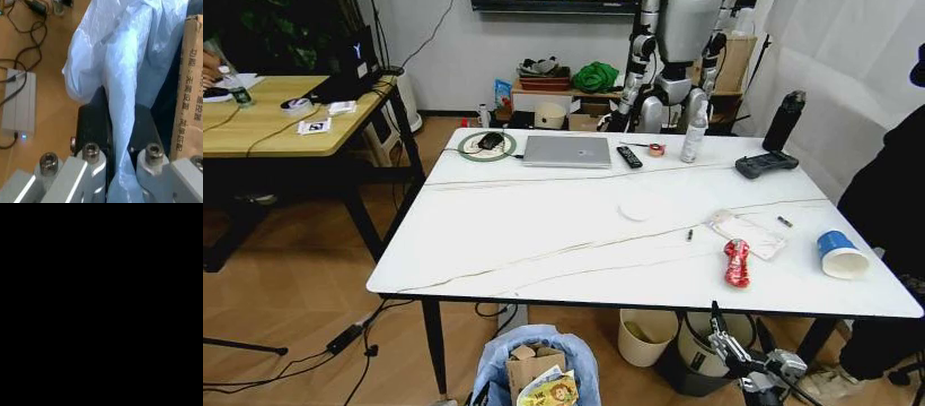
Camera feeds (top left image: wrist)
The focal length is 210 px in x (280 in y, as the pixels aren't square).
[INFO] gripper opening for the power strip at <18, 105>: 12 cm
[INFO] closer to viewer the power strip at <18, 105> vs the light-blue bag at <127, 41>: the light-blue bag
